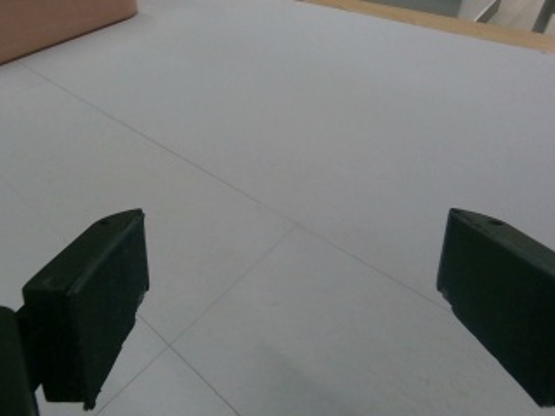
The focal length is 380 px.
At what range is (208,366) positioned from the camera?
160 millimetres

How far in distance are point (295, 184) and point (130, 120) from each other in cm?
15.1

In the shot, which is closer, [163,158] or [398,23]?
[163,158]

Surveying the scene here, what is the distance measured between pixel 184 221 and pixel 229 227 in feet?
0.09

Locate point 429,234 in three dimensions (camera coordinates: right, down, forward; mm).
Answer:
(82, 15, 208)

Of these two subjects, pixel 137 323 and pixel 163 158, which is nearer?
pixel 137 323

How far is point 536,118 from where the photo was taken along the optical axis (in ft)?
0.92

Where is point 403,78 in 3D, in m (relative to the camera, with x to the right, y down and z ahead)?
(0.106, -0.110, 0.325)

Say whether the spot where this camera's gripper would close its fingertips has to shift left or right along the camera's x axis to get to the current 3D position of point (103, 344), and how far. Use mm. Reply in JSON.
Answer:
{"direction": "left", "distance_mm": 37}

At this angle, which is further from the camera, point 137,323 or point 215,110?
point 215,110

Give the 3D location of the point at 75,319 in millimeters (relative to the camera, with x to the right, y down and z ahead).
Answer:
(-35, 19, 63)

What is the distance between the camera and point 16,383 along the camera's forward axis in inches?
1.87

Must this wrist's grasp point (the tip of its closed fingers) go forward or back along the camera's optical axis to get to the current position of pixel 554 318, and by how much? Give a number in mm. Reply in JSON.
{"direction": "back", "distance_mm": 45}

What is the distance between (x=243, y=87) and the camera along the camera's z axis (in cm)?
32.5

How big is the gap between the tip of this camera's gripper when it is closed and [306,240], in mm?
96

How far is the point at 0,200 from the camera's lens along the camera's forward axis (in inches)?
9.27

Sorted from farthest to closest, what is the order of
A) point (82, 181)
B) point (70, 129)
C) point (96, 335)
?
1. point (70, 129)
2. point (82, 181)
3. point (96, 335)

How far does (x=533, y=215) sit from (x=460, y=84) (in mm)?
148

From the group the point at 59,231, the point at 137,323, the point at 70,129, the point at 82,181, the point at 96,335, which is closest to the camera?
the point at 96,335

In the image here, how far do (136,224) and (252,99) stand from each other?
0.24m

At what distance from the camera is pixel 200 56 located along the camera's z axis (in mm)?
371

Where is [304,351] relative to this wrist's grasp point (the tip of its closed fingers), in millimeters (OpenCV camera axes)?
(9, 56, 52)

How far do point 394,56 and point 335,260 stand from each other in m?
0.24

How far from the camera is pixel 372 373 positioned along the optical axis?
157mm

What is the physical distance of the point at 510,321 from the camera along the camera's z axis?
0.08 m

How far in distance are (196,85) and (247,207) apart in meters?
0.16

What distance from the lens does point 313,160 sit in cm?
25.4
